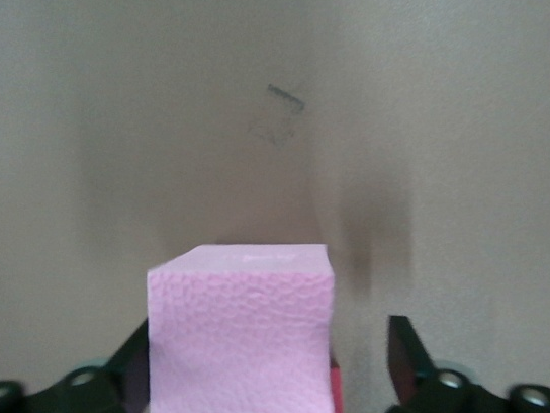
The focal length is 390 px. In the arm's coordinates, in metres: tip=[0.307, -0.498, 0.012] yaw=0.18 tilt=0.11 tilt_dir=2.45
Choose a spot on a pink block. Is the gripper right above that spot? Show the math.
Pink block: at (243, 335)
Where the gripper would land: (278, 339)
Error right in the picture ≈ -0.006 m
Error up in the picture ≈ 0.016 m
Picture right, in the arm's axes = (cos(yaw), sin(yaw)) = (cos(0.18), sin(0.18)) = (0.984, 0.179)
Picture up, in the arm's axes = (-sin(yaw), cos(yaw)) = (-0.179, 0.984)
Move = error right × picture right + error up × picture up = -0.006 × (0.984, 0.179) + 0.016 × (-0.179, 0.984) = (-0.009, 0.015) m
New position = tip + move = (0.307, -0.498) + (-0.009, 0.015) = (0.298, -0.483) m
Distance to move = √((-0.009)² + 0.015²) = 0.017 m
Lined up (within 0.02 m)? 0.017 < 0.02, so yes
